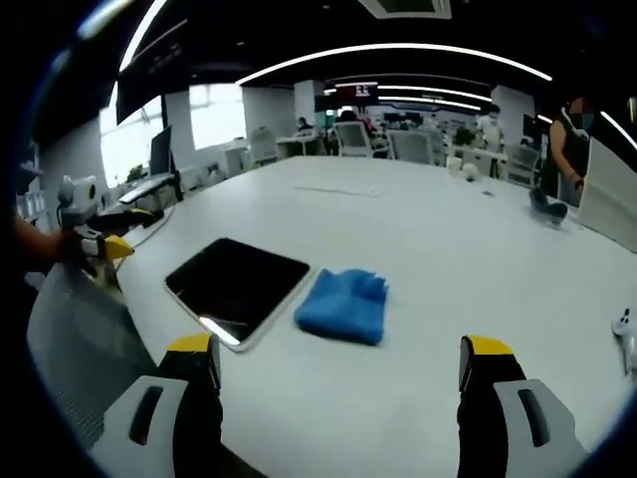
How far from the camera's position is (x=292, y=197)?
1.900 ft

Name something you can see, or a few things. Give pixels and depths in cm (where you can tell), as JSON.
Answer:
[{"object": "mirror", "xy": [237, 282]}, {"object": "cleaning cloth", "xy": [341, 305], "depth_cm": 21.6}, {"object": "worktop", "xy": [428, 249], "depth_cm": 32.7}]

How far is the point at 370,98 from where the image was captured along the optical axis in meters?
2.40

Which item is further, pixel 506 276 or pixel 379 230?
pixel 379 230

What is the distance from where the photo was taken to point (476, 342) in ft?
0.26

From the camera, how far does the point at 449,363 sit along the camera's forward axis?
0.16 meters

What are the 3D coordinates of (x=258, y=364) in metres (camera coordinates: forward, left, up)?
(0.174, 0.072, -0.120)

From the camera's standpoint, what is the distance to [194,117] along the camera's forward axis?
3474 mm

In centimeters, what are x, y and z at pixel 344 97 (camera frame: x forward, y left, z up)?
(252.1, -19.3, 214.3)

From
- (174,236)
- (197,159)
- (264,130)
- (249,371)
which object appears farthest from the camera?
(197,159)

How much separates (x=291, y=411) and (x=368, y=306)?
0.14 m

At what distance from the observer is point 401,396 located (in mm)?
140

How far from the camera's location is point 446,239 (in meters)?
0.35

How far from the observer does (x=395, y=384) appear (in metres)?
0.15

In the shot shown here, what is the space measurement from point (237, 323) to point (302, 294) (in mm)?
89

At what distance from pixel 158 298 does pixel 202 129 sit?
17.392 ft

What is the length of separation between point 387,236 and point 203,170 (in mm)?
5179

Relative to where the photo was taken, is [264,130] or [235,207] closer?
[235,207]
